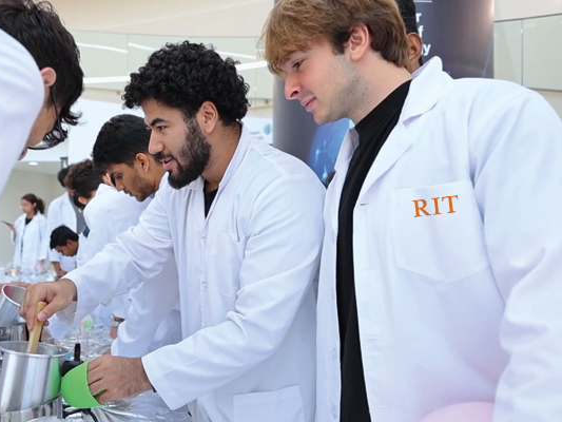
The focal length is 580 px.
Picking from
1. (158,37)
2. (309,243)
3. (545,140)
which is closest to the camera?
(545,140)

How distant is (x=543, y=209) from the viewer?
733mm

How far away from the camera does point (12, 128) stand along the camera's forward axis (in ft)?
1.75

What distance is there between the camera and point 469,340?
87 cm

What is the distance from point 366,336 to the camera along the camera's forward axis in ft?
3.16

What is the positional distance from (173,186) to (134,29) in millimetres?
9196

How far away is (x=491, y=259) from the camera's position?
0.80 m

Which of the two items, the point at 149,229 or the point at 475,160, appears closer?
the point at 475,160

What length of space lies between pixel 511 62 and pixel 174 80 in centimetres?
390

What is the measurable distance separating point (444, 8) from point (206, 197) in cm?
176

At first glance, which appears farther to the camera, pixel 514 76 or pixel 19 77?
pixel 514 76

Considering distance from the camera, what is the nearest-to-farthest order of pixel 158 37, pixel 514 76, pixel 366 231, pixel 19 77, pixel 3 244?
1. pixel 19 77
2. pixel 366 231
3. pixel 514 76
4. pixel 158 37
5. pixel 3 244

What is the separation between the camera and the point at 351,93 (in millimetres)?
1110

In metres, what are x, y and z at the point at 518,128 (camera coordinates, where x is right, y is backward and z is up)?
(0.32, -0.79, 0.11)

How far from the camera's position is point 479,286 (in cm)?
84

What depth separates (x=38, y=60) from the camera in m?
0.84

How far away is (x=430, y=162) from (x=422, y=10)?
6.60ft

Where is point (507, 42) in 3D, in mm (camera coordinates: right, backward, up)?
(1792, -4649, 1330)

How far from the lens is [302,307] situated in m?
1.32

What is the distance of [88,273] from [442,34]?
1.98 m

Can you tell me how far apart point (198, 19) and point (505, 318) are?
9.61m

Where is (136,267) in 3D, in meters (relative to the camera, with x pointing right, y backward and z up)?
(-0.41, -1.64, -0.16)

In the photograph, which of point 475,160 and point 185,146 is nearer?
point 475,160
